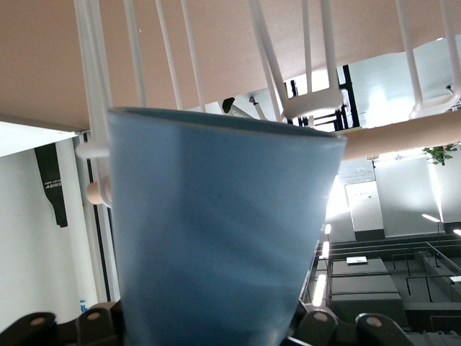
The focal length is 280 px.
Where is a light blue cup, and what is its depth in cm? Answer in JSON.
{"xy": [220, 196], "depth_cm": 7.5}
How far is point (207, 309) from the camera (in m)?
0.09
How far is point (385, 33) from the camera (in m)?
0.39
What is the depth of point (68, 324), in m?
0.10
